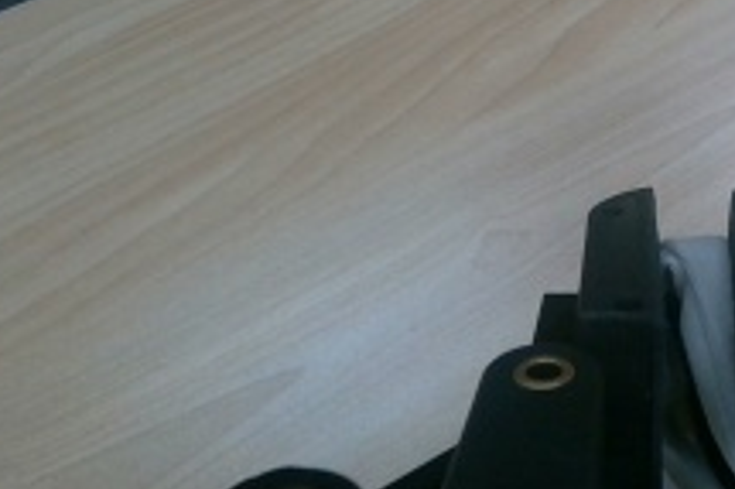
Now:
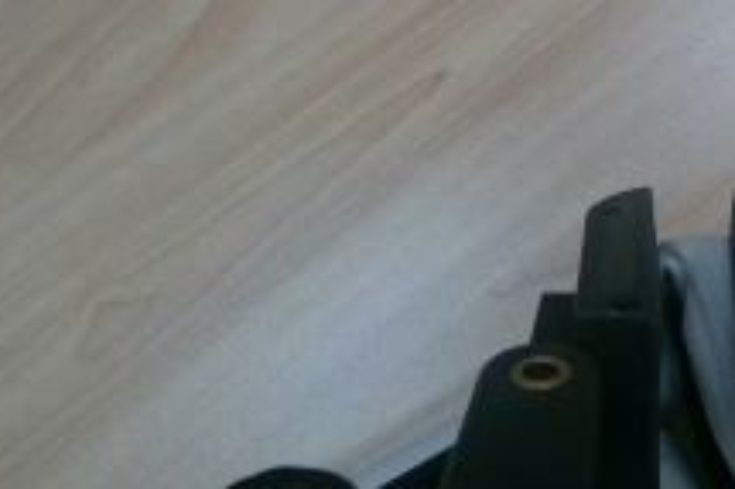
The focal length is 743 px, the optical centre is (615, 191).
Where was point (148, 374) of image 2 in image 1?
[526, 285]
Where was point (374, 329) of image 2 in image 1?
hidden
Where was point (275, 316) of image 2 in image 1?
hidden
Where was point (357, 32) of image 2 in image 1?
[678, 67]
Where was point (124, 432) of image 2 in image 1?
[509, 323]
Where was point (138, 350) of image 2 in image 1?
[518, 267]
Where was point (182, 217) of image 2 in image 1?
[549, 179]
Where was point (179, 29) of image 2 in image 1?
[543, 44]
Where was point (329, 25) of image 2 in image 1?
[657, 59]
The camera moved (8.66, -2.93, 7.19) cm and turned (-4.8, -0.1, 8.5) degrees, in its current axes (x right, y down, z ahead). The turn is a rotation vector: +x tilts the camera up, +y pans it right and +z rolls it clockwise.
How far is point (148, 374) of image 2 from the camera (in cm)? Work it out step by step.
Match in image 1: (526, 285)
Lens distortion: small
Corrected for the turn = (526, 285) rotated by (4.8, 0.1, -8.5) degrees = (538, 234)
Disparity in x = 538 − 148 = 390 px
Pixels from centre = 538 − 615 = -77 px
Depth = (focal length × move right − pixels from centre × move ahead) / disparity = (743 × 8.66 − (-77) × 7.19) / 390 = (6434.38 − (-553.63)) / 390 = 6988.01 / 390 = 17.9 cm
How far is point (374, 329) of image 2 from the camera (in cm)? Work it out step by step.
Match in image 1: hidden, so can't triangulate
Depth by eye ≈ 17.7 cm
